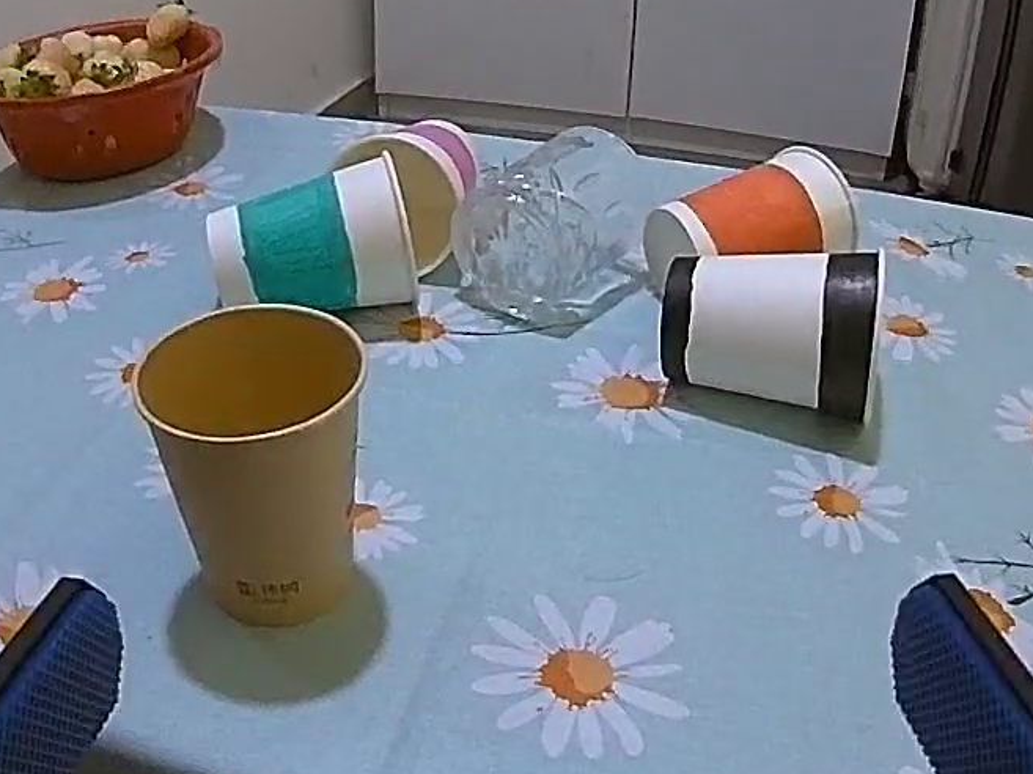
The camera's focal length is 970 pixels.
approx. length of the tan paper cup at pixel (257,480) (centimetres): 10
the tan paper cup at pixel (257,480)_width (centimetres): 6
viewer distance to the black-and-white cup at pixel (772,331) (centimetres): 38
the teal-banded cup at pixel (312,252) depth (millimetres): 426
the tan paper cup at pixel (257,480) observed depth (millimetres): 257
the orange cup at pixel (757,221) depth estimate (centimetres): 45
